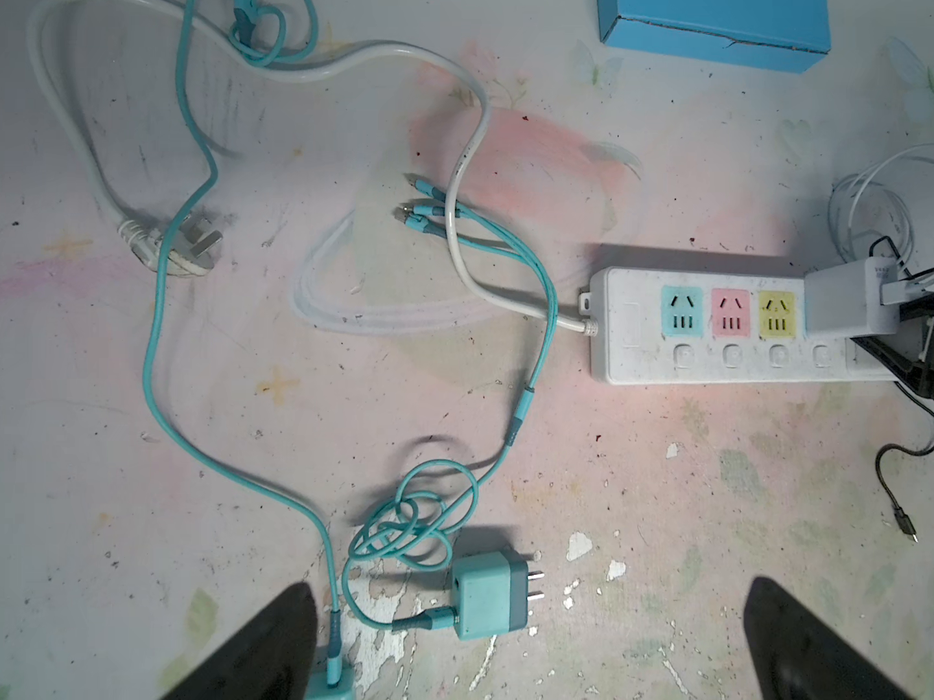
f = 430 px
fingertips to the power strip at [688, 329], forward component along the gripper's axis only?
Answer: 0.220 m
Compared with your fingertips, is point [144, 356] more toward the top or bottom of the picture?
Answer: top
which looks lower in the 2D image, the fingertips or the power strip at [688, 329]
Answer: the fingertips
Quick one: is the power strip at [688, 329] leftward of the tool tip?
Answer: no
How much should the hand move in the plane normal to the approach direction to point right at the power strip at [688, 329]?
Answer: 0.114 m right, then 0.048 m down
